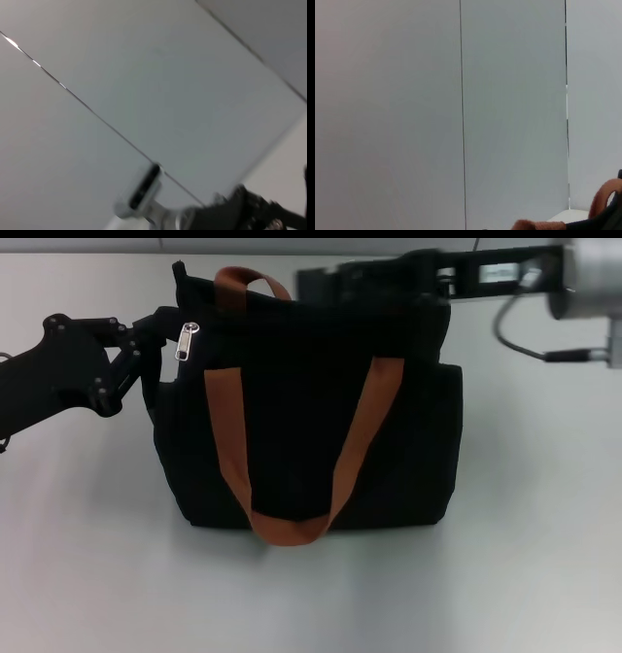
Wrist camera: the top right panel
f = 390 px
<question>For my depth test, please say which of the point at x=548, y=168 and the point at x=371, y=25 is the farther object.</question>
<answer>The point at x=548, y=168 is further.</answer>
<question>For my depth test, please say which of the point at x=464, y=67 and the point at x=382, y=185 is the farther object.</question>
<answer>The point at x=464, y=67 is further.</answer>
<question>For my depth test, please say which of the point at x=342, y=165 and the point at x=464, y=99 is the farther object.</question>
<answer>The point at x=464, y=99 is further.</answer>
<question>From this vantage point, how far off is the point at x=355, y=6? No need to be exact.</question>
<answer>Around 43 centimeters.</answer>
